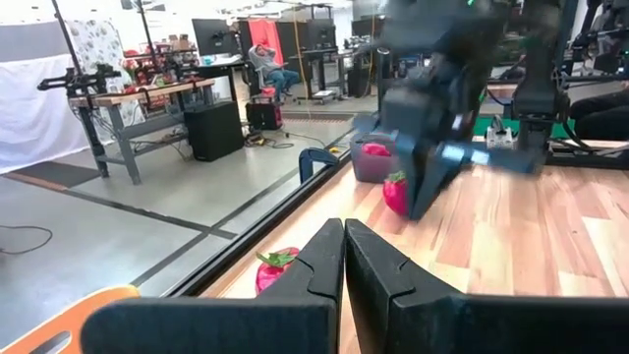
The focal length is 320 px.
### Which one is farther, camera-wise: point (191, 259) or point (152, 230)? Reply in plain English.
Point (152, 230) sits farther back.

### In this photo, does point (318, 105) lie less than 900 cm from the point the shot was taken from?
Yes.

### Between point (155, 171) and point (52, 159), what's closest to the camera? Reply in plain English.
Point (155, 171) sits closer.

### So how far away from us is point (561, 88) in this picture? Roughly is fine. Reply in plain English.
Depth: 55 cm.

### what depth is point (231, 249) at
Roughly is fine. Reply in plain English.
Roughly 42 cm from the viewpoint.

